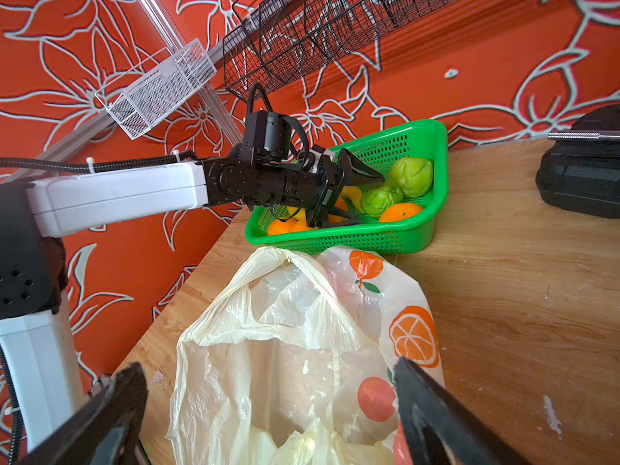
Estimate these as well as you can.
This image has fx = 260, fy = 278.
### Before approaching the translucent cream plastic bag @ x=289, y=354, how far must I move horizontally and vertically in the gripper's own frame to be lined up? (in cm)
Move 3.2 cm right and 27.0 cm down.

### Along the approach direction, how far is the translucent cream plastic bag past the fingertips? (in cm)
Approx. 22.1 cm.

